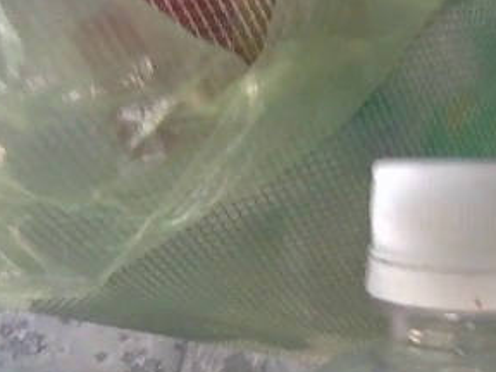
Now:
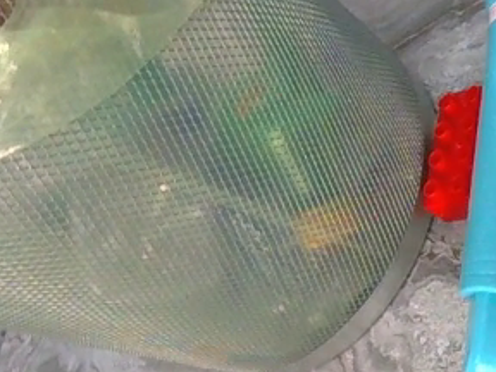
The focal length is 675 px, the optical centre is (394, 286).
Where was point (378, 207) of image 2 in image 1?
out of view
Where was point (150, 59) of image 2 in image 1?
[380, 82]
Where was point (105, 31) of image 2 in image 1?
[342, 59]
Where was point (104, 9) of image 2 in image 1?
[340, 37]
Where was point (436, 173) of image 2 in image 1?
out of view
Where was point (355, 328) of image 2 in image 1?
out of view
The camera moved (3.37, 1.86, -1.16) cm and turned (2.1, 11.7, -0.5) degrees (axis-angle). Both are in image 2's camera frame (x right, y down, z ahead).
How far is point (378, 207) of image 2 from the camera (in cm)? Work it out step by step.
Same point in image 1: out of view, so can't triangulate
Depth: about 32.1 cm
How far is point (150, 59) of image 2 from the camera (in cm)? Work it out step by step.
Same point in image 1: (380, 82)
Lens distortion: small
Without the rotation = (380, 82) rotated by (-2.1, -11.7, 0.5) degrees = (242, 103)
Disparity in x = 242 - 150 = 92 px
Pixels from centre = 242 - 394 = -152 px
Depth = (focal length * move right - pixels from centre * move ahead) / disparity = (675 * 3.37 - (-152) * (-1.16)) / 92 = (2274.75 - 176.32) / 92 = 2098.43 / 92 = 22.8 cm
